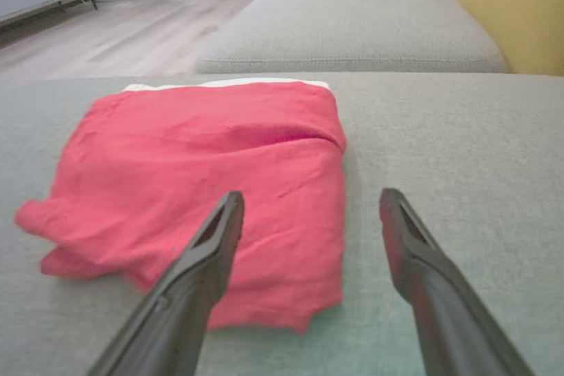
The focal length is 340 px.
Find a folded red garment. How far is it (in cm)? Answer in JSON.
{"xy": [209, 174], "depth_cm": 17.6}
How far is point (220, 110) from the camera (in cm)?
21.7
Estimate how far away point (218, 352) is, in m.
0.156
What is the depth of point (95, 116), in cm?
22.2
